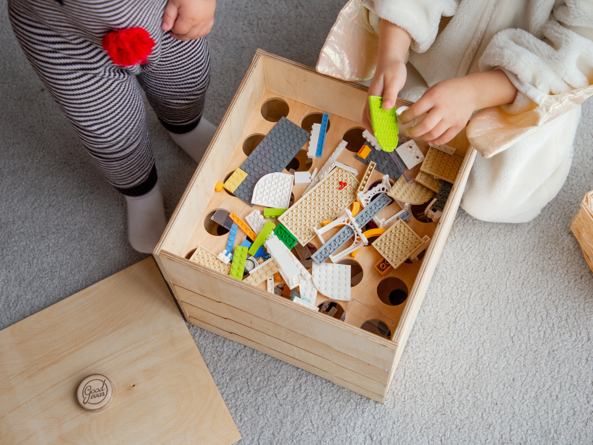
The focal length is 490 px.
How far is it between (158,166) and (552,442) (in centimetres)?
92

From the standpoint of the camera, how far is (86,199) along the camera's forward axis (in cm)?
104

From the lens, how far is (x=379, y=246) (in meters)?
0.75

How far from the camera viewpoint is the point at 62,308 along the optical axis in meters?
0.94

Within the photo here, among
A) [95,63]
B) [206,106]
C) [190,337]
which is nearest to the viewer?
[95,63]

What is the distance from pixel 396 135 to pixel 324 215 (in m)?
0.16

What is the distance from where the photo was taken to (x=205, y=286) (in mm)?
710

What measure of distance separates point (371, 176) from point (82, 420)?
656 mm

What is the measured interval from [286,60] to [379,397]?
59 cm

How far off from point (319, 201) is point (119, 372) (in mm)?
486

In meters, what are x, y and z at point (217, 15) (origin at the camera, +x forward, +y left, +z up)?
(1.21, 0.19, 0.50)

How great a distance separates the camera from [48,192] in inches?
41.1

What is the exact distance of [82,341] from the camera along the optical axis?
36.2 inches

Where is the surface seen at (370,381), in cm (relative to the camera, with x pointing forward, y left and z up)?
(78, -12, -25)

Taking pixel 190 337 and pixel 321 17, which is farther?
pixel 321 17

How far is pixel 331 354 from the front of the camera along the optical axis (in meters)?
0.74

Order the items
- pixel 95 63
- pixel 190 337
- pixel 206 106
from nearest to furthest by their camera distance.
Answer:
pixel 95 63 < pixel 190 337 < pixel 206 106

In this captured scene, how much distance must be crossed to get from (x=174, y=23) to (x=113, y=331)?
0.57 metres

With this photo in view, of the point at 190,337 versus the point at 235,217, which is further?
the point at 190,337

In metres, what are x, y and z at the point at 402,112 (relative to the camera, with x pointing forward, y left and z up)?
(0.71, -0.15, 0.16)

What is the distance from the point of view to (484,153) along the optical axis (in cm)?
68

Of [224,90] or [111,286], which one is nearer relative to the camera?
[111,286]

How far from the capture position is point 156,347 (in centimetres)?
92
